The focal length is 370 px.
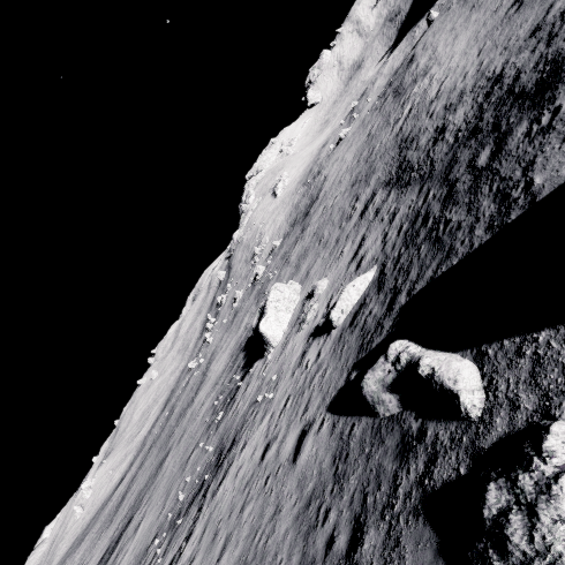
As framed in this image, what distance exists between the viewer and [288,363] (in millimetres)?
19735

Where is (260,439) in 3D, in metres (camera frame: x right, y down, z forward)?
(-1.03, 7.29, 16.66)

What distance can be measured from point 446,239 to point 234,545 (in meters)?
12.7

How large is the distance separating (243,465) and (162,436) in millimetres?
42819

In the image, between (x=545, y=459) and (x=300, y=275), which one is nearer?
(x=545, y=459)

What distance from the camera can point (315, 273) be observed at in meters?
28.0

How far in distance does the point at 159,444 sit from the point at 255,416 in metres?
37.8

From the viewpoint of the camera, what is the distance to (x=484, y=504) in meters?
5.00

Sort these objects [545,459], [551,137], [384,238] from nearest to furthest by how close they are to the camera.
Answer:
[545,459] < [551,137] < [384,238]

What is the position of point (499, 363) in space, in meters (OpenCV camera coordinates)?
(3.97, 1.50, 6.62)

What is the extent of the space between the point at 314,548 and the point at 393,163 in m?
23.9

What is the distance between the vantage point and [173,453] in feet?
118

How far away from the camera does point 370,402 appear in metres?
9.74

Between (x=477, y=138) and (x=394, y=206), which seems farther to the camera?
(x=394, y=206)

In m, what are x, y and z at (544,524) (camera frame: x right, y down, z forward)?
(3.12, 2.88, 4.21)

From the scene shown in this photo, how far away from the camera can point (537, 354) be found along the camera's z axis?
598 centimetres

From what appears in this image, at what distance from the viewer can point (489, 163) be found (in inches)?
477

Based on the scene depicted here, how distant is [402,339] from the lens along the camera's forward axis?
34.5 ft

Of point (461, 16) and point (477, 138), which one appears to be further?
point (461, 16)

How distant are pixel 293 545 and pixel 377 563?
376 cm

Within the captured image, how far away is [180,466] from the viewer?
96.4ft

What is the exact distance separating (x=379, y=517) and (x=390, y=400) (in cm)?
268

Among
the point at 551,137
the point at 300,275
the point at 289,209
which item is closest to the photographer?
the point at 551,137
